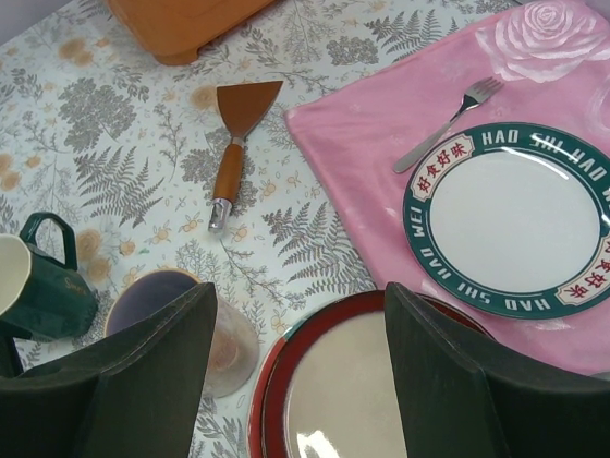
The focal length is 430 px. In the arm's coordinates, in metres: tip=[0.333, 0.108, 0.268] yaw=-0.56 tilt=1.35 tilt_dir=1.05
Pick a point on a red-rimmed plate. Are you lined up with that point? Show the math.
Red-rimmed plate: at (326, 426)
Spot straight below the gripper: (353, 387)
Error right in the picture ≈ -0.024 m
Error up in the picture ≈ -0.030 m
Picture right, in the arm's axes = (cos(yaw), sin(yaw)) = (cos(-0.56), sin(-0.56)) = (0.847, -0.531)
Picture up, in the arm's axes = (-sin(yaw), cos(yaw)) = (0.531, 0.847)
Move = error right * picture right + error up * picture up = -0.024 * (0.847, -0.531) + (-0.030) * (0.531, 0.847) = (-0.036, -0.013) m
Target = tip + move = (0.333, 0.108) + (-0.036, -0.013) = (0.297, 0.095) m
Length of the move = sqrt((-0.036)^2 + (-0.013)^2) = 0.038 m
Lined up (within 0.02 m)? 0.038 >= 0.02, so no
